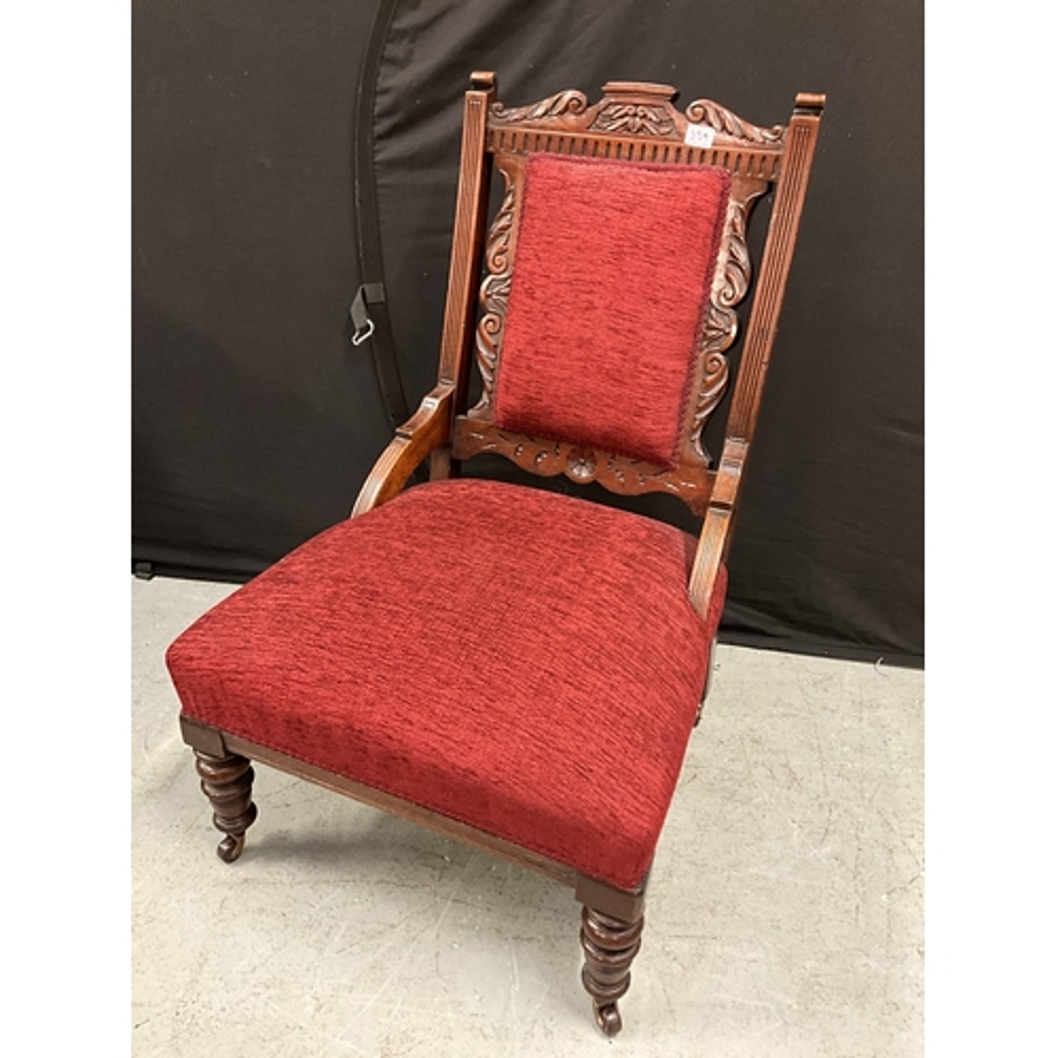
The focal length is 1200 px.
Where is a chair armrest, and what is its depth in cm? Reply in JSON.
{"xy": [716, 525], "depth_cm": 152.5}
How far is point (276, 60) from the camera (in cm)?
183.5
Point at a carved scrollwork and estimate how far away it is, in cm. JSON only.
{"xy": [722, 322], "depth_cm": 155.5}
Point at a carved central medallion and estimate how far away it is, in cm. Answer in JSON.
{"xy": [633, 119], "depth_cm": 154.9}
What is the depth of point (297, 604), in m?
1.435
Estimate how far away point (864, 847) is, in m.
1.714
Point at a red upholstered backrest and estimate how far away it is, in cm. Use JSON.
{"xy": [608, 301], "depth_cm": 156.8}
